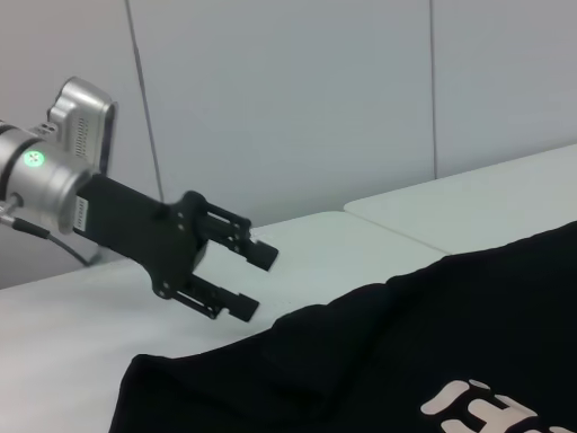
* **dist the surface at 163,127 to the cloth at 437,342 (cm):** 46.0
* **distance the surface at 59,416 to the pale wall at 325,70 (cm):** 56.4
* **camera-to-cloth at 437,342 distance (cm):** 50.2
